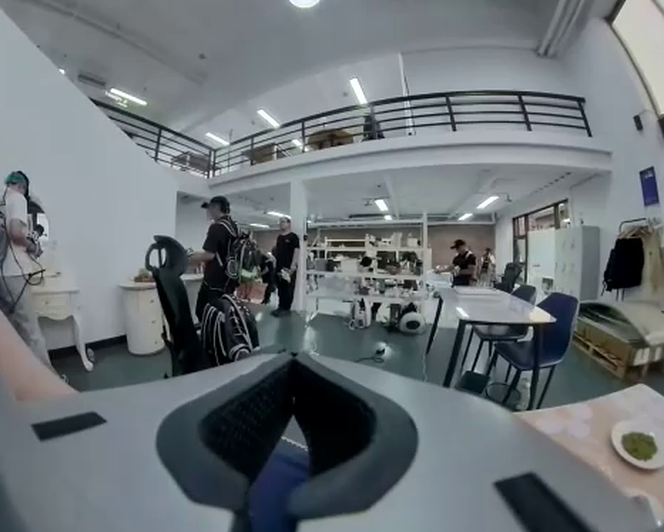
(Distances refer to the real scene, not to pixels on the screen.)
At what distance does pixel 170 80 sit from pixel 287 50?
10.458ft

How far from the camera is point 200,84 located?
362.7 cm

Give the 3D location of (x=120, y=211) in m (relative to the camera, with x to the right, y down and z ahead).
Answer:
(-2.176, -0.538, 1.538)

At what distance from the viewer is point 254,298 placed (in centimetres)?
434.3

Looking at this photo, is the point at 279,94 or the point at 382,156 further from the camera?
the point at 279,94

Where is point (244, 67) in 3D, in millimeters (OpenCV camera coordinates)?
(-1766, -4365, 3338)

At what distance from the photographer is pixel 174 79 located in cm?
327.3

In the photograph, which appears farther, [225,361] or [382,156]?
[382,156]

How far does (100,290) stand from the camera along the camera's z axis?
4.423ft

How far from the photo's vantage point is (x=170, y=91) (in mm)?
3612

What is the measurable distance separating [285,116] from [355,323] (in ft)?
18.551

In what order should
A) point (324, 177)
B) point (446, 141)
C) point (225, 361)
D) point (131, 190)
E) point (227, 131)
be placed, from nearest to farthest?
point (225, 361) → point (131, 190) → point (446, 141) → point (324, 177) → point (227, 131)

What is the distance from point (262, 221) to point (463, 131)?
16.037ft

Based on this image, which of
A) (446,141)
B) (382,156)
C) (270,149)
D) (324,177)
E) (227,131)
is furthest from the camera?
(227,131)

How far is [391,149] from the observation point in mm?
2863

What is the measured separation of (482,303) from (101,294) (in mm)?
3322

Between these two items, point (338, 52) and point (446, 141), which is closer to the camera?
point (446, 141)

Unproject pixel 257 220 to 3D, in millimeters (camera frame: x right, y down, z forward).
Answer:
(-2010, -1231, 5465)

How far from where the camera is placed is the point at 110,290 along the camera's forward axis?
1.456 meters

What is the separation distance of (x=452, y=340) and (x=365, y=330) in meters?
1.146

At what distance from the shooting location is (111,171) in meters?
1.377

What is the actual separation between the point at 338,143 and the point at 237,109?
3415mm

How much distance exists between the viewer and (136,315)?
4.928ft
